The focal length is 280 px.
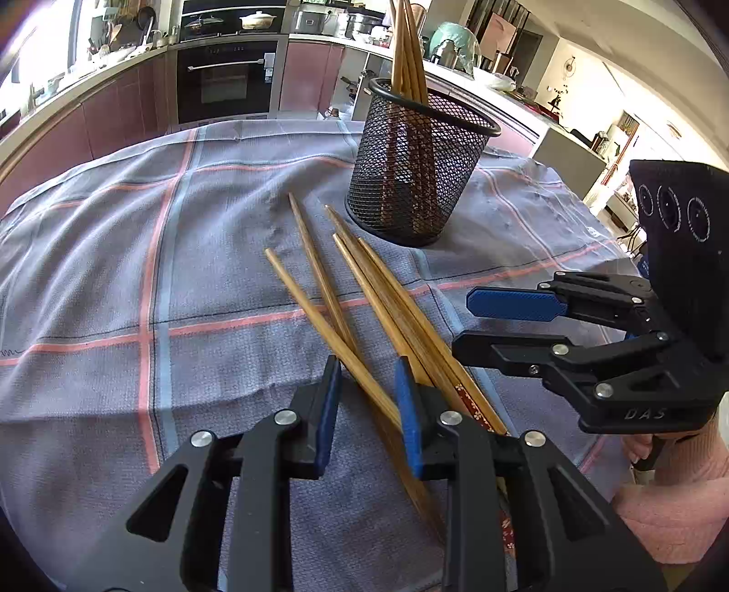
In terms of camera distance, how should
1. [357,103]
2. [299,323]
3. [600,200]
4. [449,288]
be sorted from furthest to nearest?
1. [600,200]
2. [357,103]
3. [449,288]
4. [299,323]

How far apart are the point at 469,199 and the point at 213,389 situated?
270mm

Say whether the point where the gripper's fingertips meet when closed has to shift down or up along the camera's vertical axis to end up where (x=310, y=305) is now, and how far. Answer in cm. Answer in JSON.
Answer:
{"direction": "up", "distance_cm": 2.9}

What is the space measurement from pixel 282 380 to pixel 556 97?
5.285 m

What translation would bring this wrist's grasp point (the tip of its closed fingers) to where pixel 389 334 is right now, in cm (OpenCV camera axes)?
(1.2, -1.4, 1.3)

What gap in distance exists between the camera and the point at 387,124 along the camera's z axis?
0.138 meters

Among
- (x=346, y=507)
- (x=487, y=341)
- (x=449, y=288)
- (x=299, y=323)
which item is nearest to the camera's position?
(x=346, y=507)

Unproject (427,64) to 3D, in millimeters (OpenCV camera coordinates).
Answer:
(236, -906, 809)

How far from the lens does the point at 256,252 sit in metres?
0.156

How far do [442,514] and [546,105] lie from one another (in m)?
5.250

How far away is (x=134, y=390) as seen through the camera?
91mm

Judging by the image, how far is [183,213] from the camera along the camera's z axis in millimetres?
157

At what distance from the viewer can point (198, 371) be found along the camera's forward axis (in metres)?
0.109

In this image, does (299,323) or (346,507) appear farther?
(299,323)

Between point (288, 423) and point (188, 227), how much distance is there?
0.147 m

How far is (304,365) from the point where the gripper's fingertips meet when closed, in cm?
2.9

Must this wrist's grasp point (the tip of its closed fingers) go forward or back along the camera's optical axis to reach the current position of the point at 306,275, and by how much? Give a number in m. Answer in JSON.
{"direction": "forward", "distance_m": 0.027}

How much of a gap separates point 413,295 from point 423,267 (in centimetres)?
2.6

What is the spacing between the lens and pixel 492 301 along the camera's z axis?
150 mm

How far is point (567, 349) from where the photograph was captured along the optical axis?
92mm

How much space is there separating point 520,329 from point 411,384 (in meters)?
0.113

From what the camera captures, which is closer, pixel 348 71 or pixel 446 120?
pixel 446 120

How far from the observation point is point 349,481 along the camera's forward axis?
0.324ft

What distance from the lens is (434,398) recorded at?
9.0cm

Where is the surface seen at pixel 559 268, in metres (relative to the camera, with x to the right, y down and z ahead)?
(0.193, -0.026, 0.233)

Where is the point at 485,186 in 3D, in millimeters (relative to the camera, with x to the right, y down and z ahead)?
(136, -124, 286)

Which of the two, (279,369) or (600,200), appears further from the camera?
(600,200)
